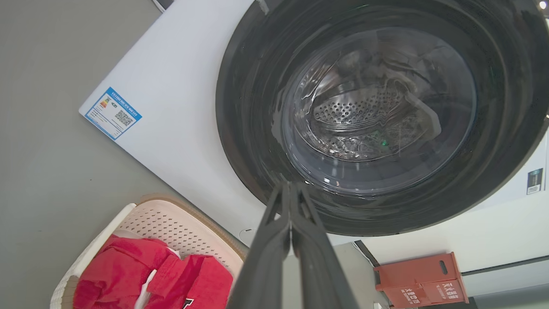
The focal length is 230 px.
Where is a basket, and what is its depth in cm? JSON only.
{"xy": [155, 224], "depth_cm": 41.4}
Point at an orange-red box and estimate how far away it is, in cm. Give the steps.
Pixel: (418, 279)
Edge pixels: (376, 286), (461, 277)
Apparent size = sqrt((461 - 376)**2 + (286 - 277)**2) = 85 px
True size ~ 46.7 cm
Distance from the camera = focal length * true size / apparent size = 230 * 46.7 / 85 = 126.4 cm
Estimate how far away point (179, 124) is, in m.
0.416
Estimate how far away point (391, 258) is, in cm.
144.5
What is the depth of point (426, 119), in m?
0.390
